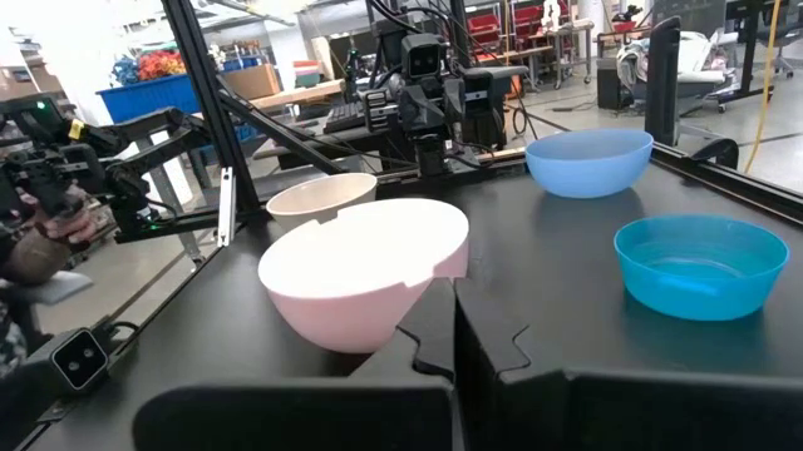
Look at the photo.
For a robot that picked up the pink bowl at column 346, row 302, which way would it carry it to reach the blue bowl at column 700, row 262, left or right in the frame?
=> right
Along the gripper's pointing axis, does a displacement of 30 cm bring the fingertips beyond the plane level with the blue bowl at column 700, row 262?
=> Yep
